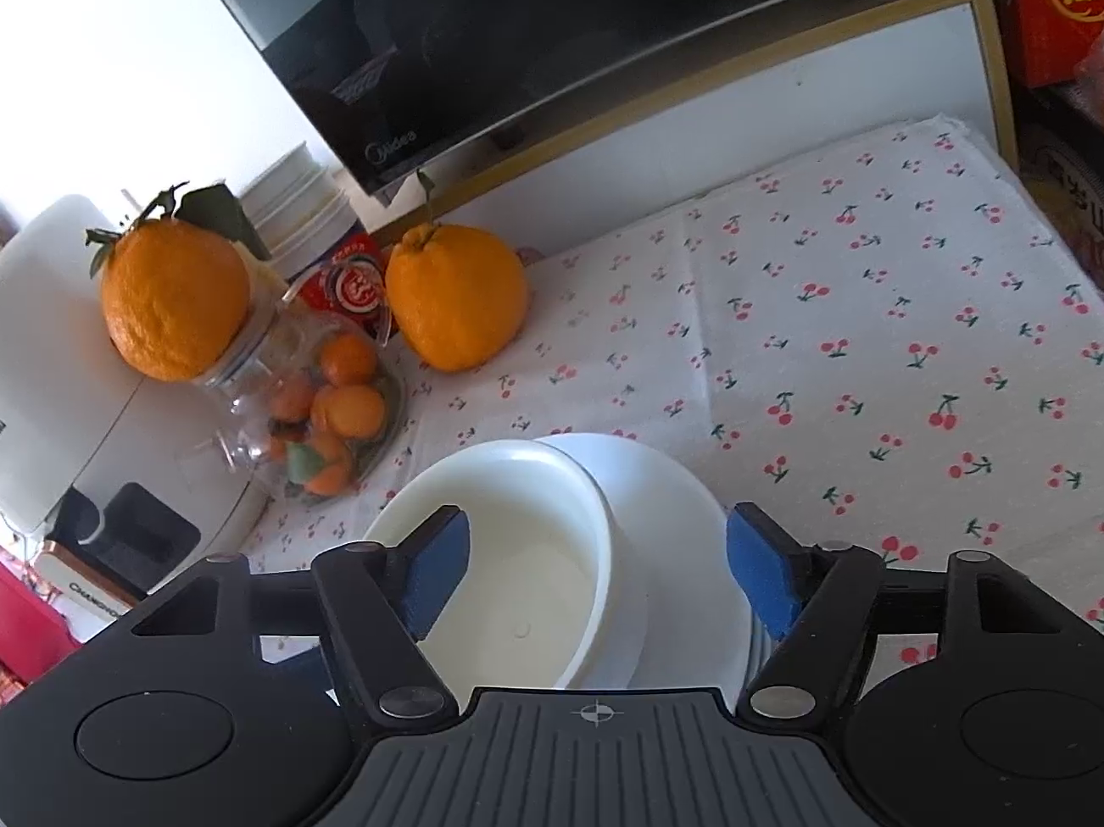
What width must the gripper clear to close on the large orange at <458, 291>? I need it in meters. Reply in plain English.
The width across the large orange at <458, 291> works out to 0.088 m.
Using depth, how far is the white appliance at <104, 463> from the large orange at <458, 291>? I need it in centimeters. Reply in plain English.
In the real scene, the white appliance at <104, 463> and the large orange at <458, 291> are separated by 28.0 cm, point to point.
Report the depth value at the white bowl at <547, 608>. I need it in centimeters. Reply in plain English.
The white bowl at <547, 608> sits 21.7 cm from the camera.
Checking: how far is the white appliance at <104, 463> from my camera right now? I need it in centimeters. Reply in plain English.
The white appliance at <104, 463> lies at roughly 33.2 cm from the camera.
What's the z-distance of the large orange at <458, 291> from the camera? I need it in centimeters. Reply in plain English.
The large orange at <458, 291> has a depth from the camera of 37.8 cm.
